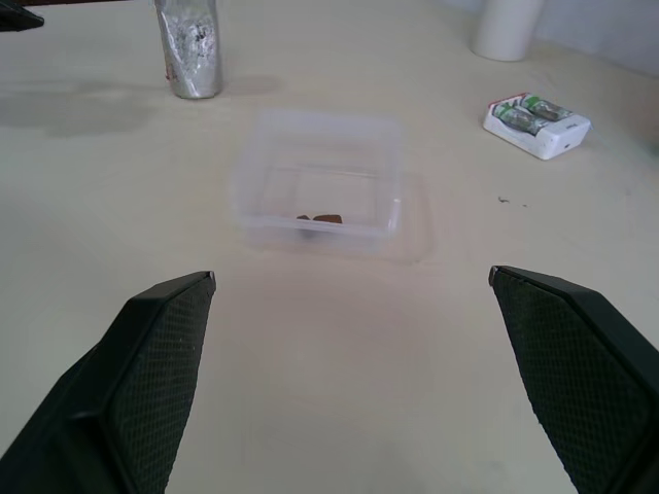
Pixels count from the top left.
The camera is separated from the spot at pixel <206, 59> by 38 centimetres.
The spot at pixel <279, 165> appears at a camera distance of 32 centimetres.
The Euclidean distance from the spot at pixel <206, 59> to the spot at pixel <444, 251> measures 28 centimetres.
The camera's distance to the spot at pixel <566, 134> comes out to 36 centimetres.
